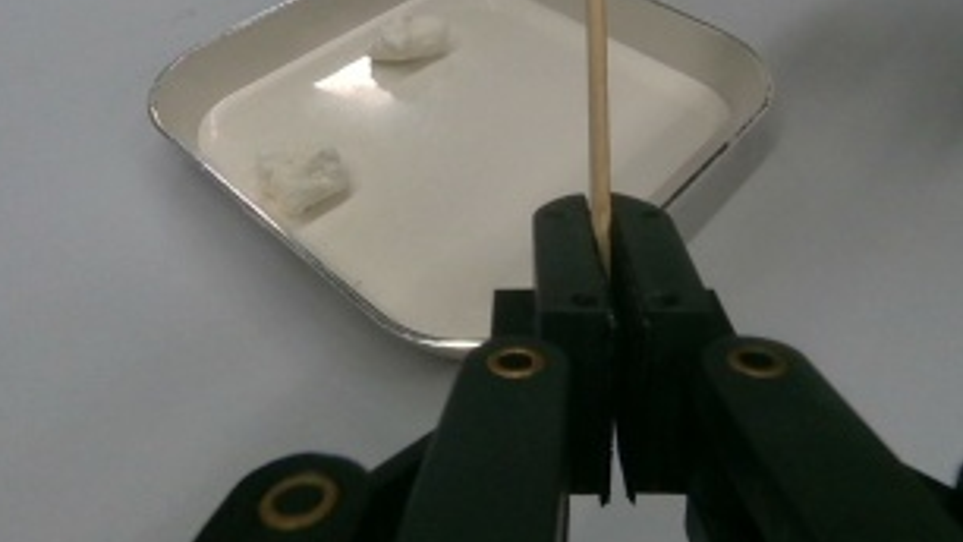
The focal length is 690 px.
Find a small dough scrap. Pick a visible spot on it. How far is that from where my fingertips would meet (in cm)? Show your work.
Where the fingertips would meet: at (584, 260), depth ≈ 11.4 cm
Small dough scrap: at (300, 174), depth ≈ 18.7 cm
Ahead = object depth − fingertip depth = 18.7 − 11.4 = 7.3 cm
Right of the fingertips ≈ -7.1 cm
Down from the fingertips ≈ -1.8 cm
Distance = √(ahead² + right² + down²) = √(7.3² + (-7.1)² + (-1.8)²) = 10.3 cm
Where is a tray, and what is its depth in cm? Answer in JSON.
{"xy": [454, 127], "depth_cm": 21.8}
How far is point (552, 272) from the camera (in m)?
0.085
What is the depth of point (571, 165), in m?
0.208
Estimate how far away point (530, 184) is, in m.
0.202
